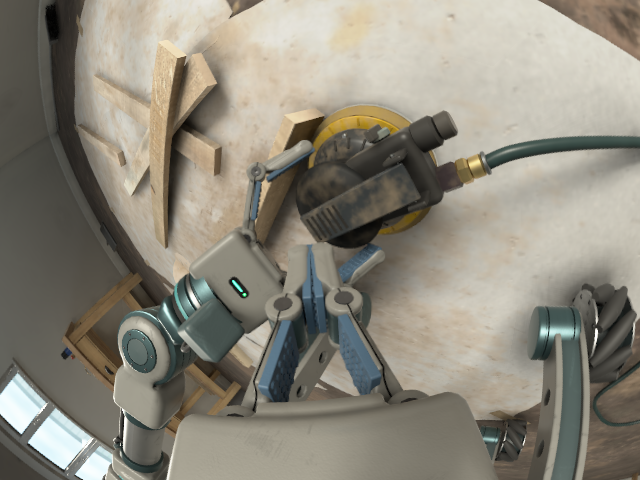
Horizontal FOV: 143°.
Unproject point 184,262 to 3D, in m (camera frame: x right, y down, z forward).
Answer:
(-0.446, 0.074, 0.763)

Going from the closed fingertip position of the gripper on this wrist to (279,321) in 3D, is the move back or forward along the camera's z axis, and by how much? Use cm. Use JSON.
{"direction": "back", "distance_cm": 4.2}

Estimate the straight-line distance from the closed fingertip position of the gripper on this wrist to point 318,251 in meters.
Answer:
0.014

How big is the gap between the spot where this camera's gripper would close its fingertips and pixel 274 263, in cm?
7.7

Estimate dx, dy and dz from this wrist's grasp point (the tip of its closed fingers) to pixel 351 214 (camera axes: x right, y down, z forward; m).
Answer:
(0.026, -0.037, 0.042)

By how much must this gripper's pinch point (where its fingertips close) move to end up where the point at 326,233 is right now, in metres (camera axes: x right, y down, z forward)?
(0.009, -0.024, 0.058)

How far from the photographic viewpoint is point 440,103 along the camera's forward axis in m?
0.185

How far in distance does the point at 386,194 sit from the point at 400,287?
213 millimetres

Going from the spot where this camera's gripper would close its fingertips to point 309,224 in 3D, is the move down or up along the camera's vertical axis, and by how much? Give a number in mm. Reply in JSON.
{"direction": "up", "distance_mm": 31}

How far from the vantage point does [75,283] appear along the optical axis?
1610 millimetres

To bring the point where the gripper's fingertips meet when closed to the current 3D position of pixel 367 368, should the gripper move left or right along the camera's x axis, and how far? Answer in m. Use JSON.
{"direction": "right", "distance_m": 0.018}

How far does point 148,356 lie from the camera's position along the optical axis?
160mm

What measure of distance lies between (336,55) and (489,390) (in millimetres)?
595

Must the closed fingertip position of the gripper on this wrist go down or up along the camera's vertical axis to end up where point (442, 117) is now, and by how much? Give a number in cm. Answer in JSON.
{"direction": "up", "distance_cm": 9.6}

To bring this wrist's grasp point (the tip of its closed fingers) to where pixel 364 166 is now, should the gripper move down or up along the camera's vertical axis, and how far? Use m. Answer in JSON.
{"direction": "up", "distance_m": 0.072}

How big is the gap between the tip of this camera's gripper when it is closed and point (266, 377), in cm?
7.0

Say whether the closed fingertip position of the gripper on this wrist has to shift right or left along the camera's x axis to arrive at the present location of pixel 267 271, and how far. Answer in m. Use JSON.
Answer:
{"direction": "left", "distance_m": 0.035}

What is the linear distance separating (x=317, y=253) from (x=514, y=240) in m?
0.220

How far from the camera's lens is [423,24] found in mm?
148

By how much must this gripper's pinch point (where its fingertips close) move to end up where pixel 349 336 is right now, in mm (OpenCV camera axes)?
(14, 14, -52)
